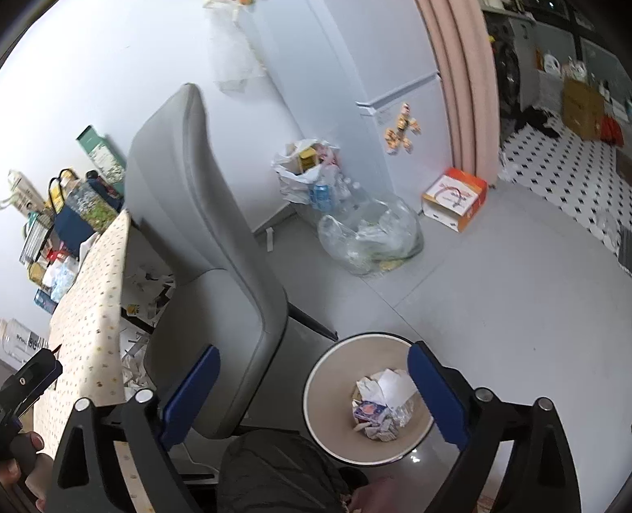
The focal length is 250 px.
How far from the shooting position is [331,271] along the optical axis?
1.068 meters

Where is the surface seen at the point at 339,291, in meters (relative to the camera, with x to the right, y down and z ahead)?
(0.094, 0.142, 0.996)

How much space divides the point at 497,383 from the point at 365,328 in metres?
0.514

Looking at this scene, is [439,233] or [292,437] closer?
[292,437]

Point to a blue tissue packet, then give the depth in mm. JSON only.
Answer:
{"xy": [369, 410], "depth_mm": 510}

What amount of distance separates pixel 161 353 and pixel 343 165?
0.993 meters

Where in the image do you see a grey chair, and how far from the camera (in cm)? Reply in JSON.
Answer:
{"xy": [199, 223], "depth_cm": 34.2}

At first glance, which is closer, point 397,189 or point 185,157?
point 185,157

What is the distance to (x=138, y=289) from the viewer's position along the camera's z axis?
3.479ft

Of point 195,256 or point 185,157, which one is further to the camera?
point 195,256

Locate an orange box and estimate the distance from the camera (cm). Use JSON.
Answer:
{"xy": [455, 199], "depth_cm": 90.2}

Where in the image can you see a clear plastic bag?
(370, 239)

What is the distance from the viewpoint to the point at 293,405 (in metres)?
0.779

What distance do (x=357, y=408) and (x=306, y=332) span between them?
0.443m

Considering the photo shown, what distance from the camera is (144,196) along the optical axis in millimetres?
541

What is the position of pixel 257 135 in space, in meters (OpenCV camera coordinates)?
(-0.271, -0.570, 1.054)

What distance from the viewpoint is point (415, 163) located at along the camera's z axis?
0.870 meters

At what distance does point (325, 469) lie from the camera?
29.0 centimetres

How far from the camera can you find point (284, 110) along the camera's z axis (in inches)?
41.02

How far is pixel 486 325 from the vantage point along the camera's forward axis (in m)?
0.680

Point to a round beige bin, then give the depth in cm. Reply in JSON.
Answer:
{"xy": [333, 382], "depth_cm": 47.6}

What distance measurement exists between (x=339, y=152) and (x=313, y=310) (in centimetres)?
66.7
